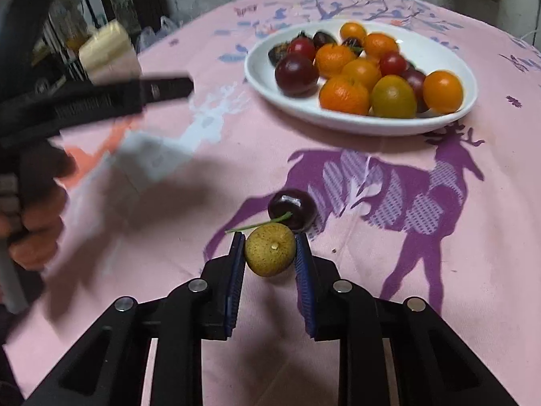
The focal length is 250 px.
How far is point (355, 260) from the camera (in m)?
0.13
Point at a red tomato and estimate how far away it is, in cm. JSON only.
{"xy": [303, 46], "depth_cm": 22.8}
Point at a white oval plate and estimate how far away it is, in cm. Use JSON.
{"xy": [428, 55], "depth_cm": 23.8}
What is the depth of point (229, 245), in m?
0.16
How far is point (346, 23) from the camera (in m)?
0.28
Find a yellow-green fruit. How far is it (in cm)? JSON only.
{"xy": [270, 247], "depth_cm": 11.2}
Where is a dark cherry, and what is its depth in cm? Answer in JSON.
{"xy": [297, 201], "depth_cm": 14.3}
